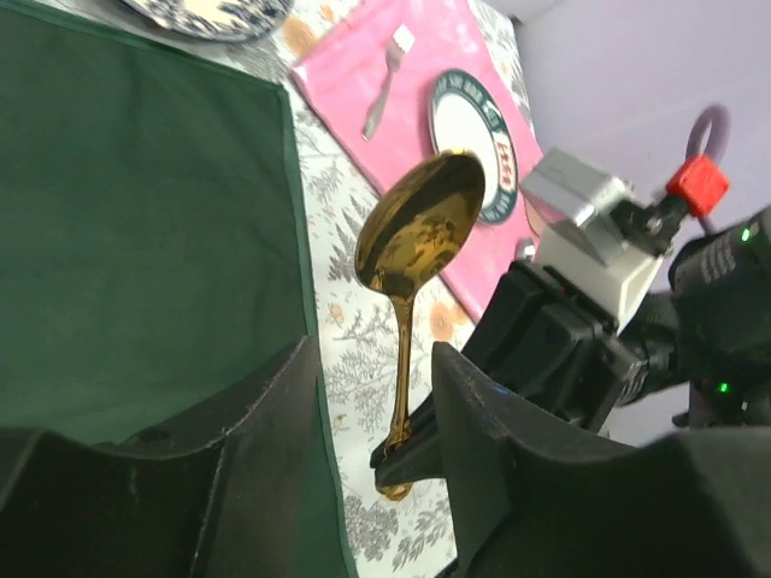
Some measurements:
> which one closer to gripper, the cloth at column 157, row 279 or the pink placemat at column 341, row 77?
The cloth
> In gripper-forward terms, how far away is the blue-flowered plate at column 223, row 21 from the tips (cm)?
30.3 cm
